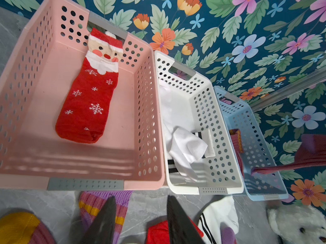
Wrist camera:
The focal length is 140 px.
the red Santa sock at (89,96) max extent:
219 millimeters.
